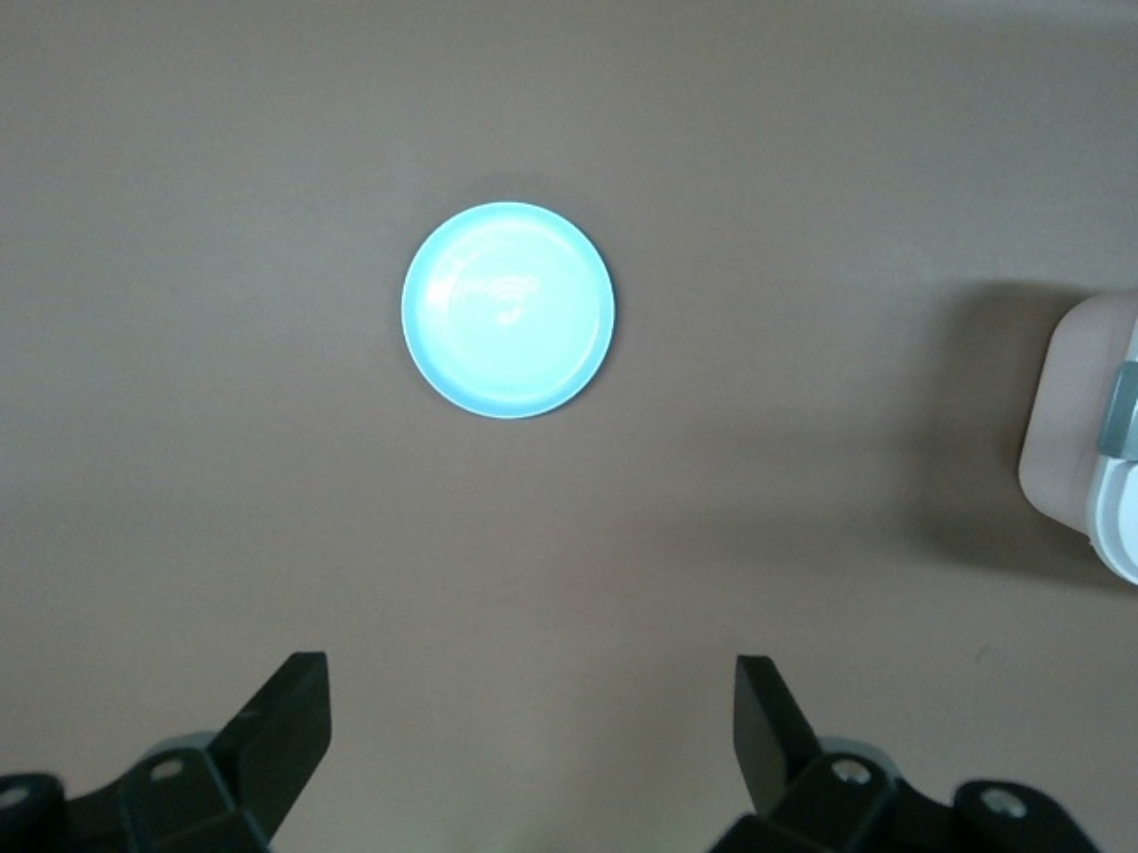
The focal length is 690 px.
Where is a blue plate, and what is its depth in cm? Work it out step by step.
Pixel: (507, 292)
Edge pixels: (508, 203), (508, 416)
Size in the image = 416 - 203 = 213 px
Real size ≈ 18.4 cm
Depth = focal length · real size / size in the image = 690 · 18.4 / 213 = 59.6 cm
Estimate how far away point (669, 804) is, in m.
0.67
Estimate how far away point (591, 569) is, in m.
0.64
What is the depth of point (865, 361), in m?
0.61
